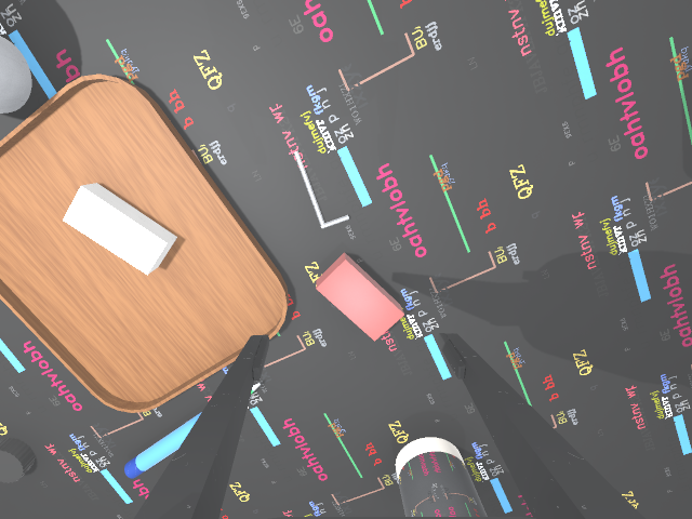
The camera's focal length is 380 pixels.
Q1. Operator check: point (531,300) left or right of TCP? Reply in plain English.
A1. The lateral correction needed for point (531,300) is to the right.

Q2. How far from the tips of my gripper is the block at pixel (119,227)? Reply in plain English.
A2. The Euclidean distance from the gripper fingertips to the block at pixel (119,227) is 179 millimetres.

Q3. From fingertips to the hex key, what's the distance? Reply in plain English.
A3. The distance from the fingertips to the hex key is 129 millimetres.

